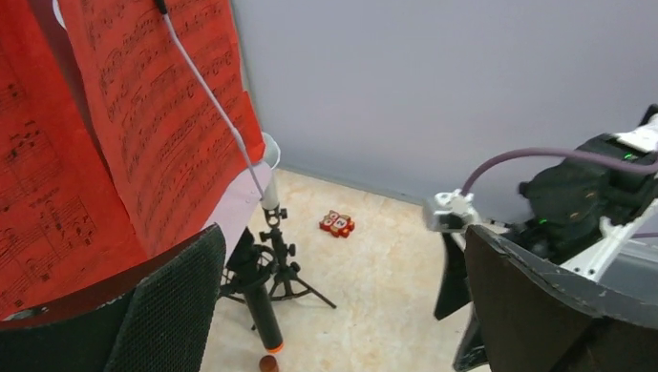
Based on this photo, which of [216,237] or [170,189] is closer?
[216,237]

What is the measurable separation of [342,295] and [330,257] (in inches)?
3.88

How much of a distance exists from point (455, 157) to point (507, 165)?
0.113m

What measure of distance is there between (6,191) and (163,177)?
115 millimetres

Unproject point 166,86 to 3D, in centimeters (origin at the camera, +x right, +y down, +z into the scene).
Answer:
(-10.8, -6.7, 27.9)

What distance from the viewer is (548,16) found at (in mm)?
666

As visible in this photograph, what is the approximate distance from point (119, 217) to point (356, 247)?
2.291 feet

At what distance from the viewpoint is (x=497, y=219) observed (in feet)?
3.133

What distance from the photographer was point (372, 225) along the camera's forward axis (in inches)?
36.92

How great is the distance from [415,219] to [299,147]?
1.249ft

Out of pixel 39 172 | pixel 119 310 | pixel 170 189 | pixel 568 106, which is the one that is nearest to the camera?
pixel 119 310

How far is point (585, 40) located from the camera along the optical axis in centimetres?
66.2

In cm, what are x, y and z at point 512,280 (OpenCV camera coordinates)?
(4.8, 2.5, 10.6)

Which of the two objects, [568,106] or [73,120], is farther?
[568,106]

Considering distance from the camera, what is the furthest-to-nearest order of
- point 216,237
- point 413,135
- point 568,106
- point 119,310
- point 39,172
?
1. point 413,135
2. point 568,106
3. point 39,172
4. point 216,237
5. point 119,310

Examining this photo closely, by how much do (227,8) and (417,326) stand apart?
62.2 cm

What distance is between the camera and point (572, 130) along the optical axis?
0.763 metres

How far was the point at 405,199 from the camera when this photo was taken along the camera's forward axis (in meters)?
0.994

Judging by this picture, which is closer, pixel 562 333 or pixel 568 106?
pixel 562 333

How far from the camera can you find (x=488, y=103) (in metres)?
0.806

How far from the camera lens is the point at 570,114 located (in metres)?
0.747

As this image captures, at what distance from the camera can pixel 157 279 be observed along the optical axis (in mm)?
96

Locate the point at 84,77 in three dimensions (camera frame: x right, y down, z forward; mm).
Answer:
(-103, -46, 177)
